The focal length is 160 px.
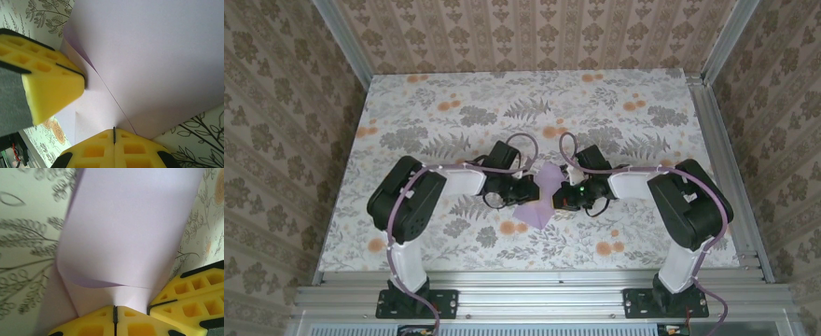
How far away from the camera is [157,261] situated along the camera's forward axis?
0.379ft

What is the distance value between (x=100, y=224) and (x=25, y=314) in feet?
0.158

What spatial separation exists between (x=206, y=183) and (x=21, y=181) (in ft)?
0.495

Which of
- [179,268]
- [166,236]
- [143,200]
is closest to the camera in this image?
[143,200]

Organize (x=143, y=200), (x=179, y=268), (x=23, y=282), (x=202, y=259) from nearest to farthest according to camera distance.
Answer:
(x=23, y=282)
(x=143, y=200)
(x=179, y=268)
(x=202, y=259)

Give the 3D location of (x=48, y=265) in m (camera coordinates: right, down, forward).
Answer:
(-0.025, 0.005, 0.062)

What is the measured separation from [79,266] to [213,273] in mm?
101

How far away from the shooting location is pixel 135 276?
0.335ft

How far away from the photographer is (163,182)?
0.100 m

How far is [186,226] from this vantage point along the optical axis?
5.35 inches

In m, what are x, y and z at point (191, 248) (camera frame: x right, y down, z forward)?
(0.076, -0.003, 0.155)

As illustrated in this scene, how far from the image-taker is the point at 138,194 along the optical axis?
87 millimetres

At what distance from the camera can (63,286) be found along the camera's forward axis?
0.069 meters

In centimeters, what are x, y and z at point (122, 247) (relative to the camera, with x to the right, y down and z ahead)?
(0.6, -0.2, 8.8)

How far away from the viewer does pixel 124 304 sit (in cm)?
10.1

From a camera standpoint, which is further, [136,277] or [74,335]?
[136,277]

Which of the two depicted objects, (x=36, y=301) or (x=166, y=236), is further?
(x=166, y=236)

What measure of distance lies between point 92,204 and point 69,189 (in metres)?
0.012

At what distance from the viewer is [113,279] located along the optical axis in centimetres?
8.9

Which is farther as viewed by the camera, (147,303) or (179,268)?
(179,268)

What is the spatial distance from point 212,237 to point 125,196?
0.156 meters

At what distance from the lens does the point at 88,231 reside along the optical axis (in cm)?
7.1
